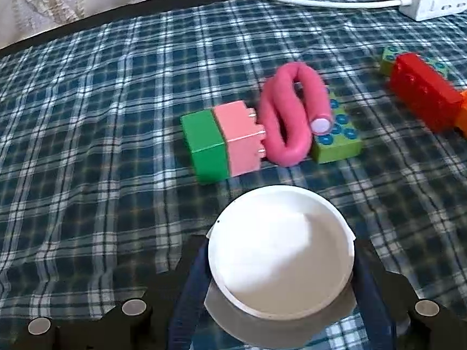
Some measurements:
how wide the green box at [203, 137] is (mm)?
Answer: The green box at [203, 137]: about 19 mm.
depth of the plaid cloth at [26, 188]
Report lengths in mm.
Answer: Close to 188 mm.
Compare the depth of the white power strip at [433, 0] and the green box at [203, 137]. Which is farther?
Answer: The white power strip is the farther one.
